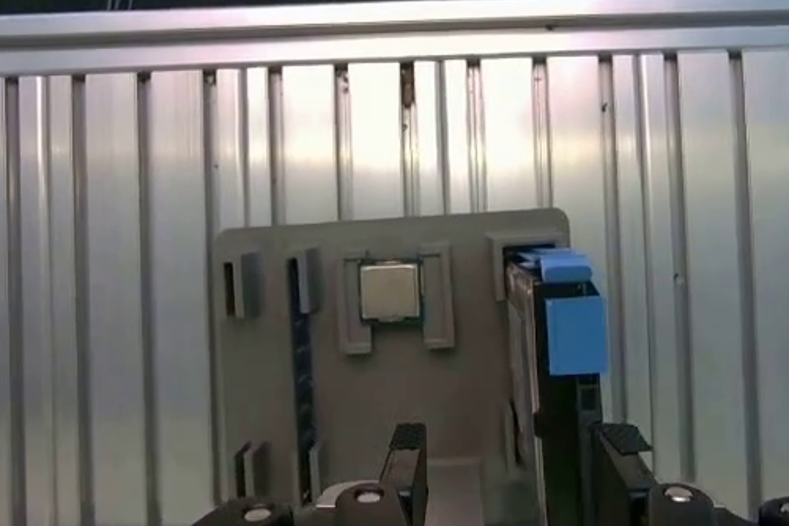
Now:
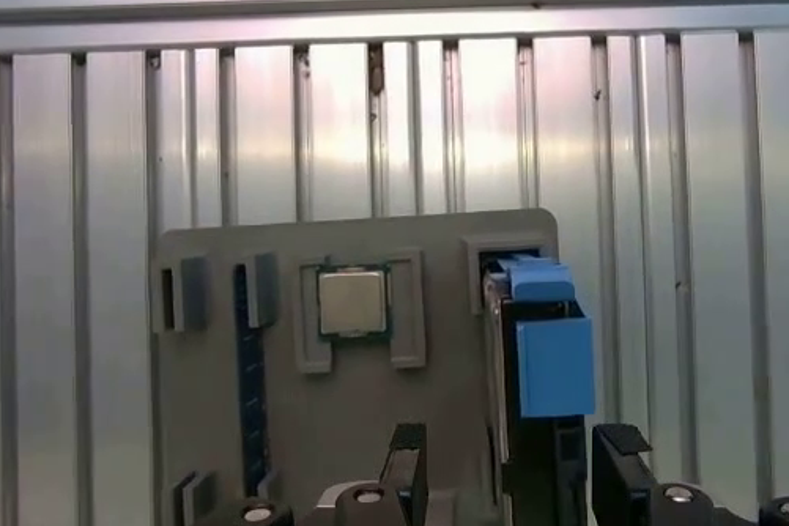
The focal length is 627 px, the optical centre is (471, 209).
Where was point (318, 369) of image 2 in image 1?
[360, 350]
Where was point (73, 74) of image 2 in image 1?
[138, 91]
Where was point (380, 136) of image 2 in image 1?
[411, 144]
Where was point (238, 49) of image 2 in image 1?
[285, 68]
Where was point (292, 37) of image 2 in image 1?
[333, 57]
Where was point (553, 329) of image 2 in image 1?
[574, 305]
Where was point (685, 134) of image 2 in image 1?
[682, 142]
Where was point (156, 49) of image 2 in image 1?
[212, 68]
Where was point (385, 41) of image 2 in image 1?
[415, 60]
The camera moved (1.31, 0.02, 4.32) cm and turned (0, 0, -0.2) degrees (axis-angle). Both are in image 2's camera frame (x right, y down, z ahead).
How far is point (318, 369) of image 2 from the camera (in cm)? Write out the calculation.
Match in image 1: (360, 350)
Lens distortion: small
With the camera's turn undone = (360, 350) rotated by (0, 0, 0.2) degrees = (360, 350)
Shift in x = 360 - 318 = 42 px
Pixels from centre = 360 - 471 = -111 px
Depth = (focal length * move right - pixels from centre * move ahead) / shift = (627 * 1.31 - (-111) * 4.32) / 42 = (821.37 - (-479.52)) / 42 = 1300.89 / 42 = 31.0 cm
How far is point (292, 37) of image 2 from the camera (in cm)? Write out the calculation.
Match in image 1: (333, 57)
Lens distortion: small
With the camera's turn undone = (333, 57) rotated by (0, 0, 0.2) degrees = (334, 57)
Shift in x = 334 - 292 = 42 px
Pixels from centre = 334 - 471 = -137 px
Depth = (focal length * move right - pixels from centre * move ahead) / shift = (627 * 1.31 - (-137) * 4.32) / 42 = (821.37 - (-591.84)) / 42 = 1413.21 / 42 = 33.6 cm
